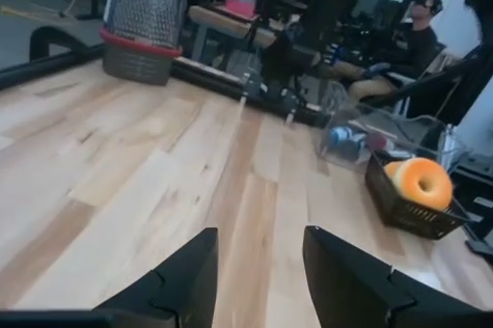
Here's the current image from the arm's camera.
1. Would the doughnut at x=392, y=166 survive a crop that discards the right half of the image?
No
2. Of left or right, which half of the picture contains the doughnut?
Right
